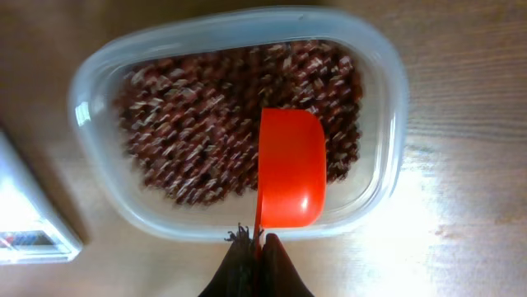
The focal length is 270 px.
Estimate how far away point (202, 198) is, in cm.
17.2
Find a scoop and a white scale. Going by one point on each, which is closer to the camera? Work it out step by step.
Scoop: pixel (291, 145), depth: about 11.6 cm
White scale: pixel (39, 240), depth: about 27.4 cm
Compare the depths: 11.6 < 27.4
Closer: scoop
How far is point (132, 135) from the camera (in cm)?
15.2
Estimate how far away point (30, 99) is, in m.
0.219
